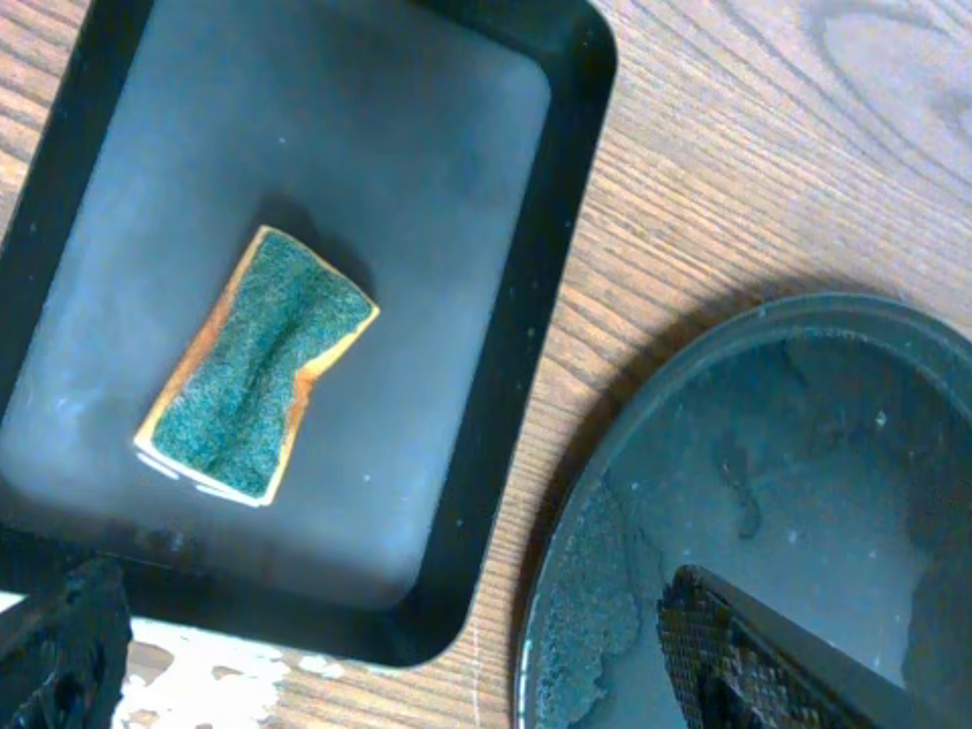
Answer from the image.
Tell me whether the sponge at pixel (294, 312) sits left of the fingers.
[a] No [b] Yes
b
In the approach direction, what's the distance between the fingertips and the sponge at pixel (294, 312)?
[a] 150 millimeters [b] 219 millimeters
a
